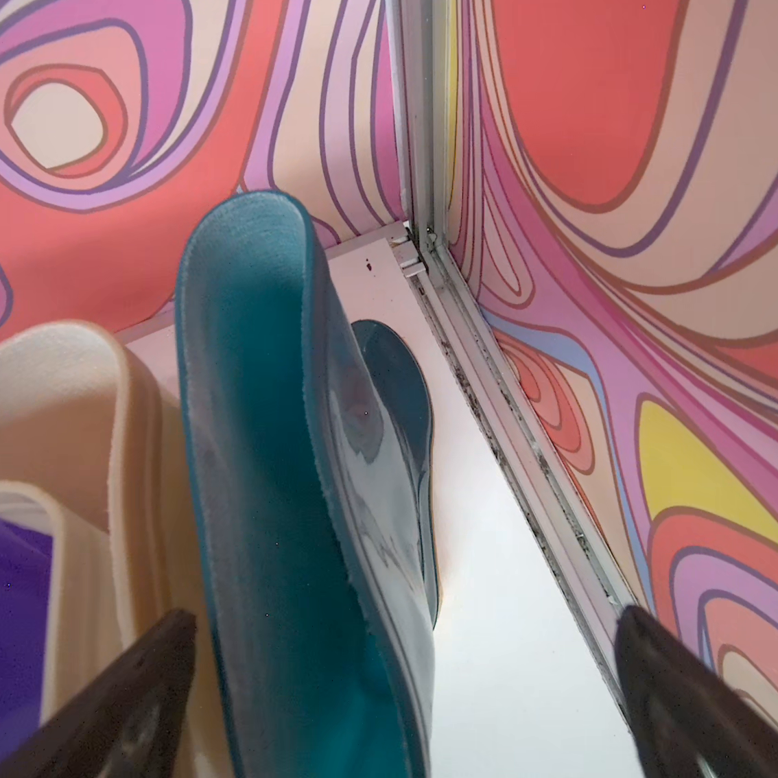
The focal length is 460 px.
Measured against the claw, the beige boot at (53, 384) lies left.
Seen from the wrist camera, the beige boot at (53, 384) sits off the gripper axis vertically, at 2.4 cm up.
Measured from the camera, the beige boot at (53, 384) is 13.6 cm away.
